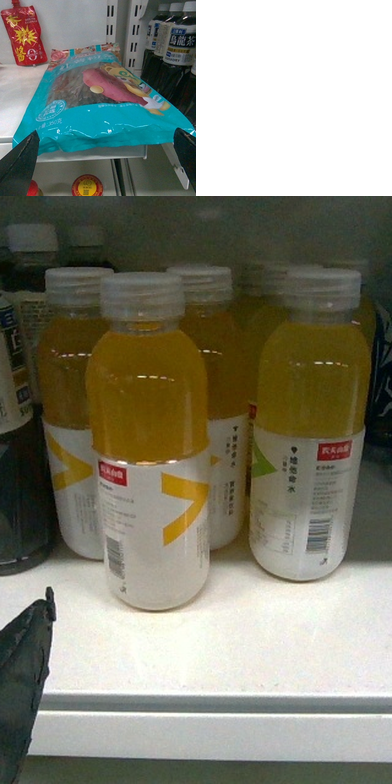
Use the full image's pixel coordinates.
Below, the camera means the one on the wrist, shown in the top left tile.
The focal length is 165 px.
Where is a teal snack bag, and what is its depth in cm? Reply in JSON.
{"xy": [98, 102], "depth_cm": 21.2}
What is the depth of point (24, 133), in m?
0.196
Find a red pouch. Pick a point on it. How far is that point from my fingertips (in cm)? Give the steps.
Where the fingertips would meet: pixel (104, 139), depth ≈ 10.0 cm
Red pouch: pixel (23, 35), depth ≈ 44.5 cm
Forward = object depth − fingertip depth = 44.5 − 10.0 = 34.5 cm
Right of the fingertips ≈ -18.9 cm
Down from the fingertips ≈ -20.6 cm
Straight-line distance = √(forward² + right² + down²) = √(34.5² + (-18.9)² + (-20.6)²) = 44.4 cm
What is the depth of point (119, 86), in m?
0.251
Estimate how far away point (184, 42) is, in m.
0.300
